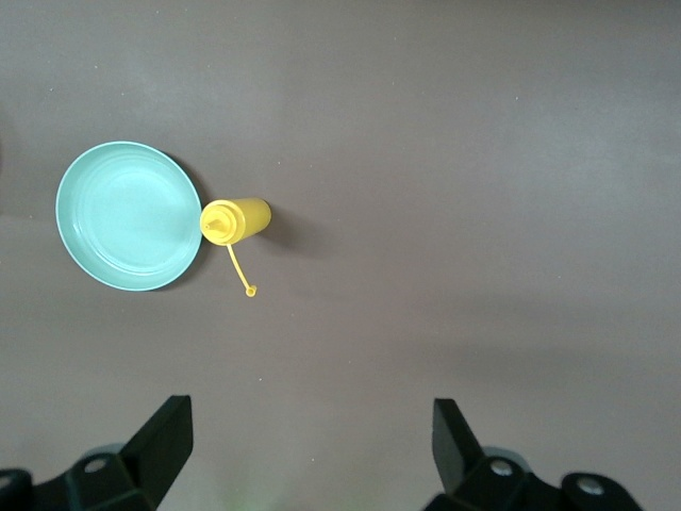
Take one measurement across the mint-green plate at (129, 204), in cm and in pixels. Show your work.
Real size ≈ 19.8 cm
Opposite edges: (128, 142), (128, 290)
Apparent size = 290 − 142 = 148 px
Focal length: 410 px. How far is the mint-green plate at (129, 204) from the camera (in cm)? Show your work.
Depth = focal length × real size / apparent size = 410 × 19.8 / 148 = 54.9 cm
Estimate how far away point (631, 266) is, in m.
0.556
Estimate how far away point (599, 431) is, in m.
0.602
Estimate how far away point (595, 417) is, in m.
0.599
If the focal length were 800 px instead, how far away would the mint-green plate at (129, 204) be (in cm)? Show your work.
Depth = focal length × real size / apparent size = 800 × 19.8 / 148 = 107.0 cm
